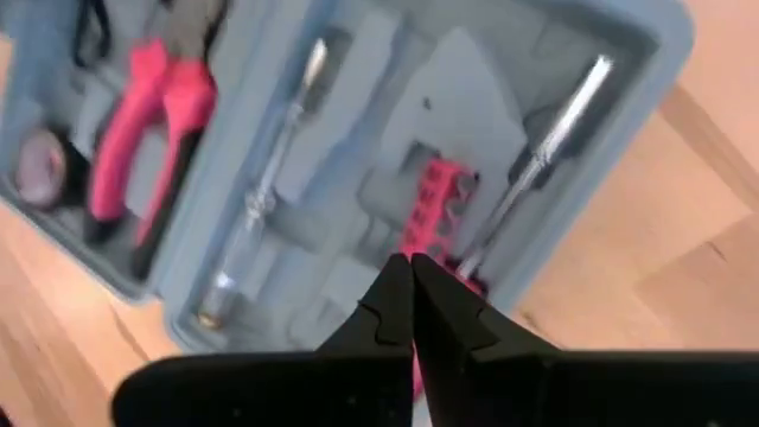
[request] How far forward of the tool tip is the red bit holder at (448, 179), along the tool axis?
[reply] Around 0.047 metres.
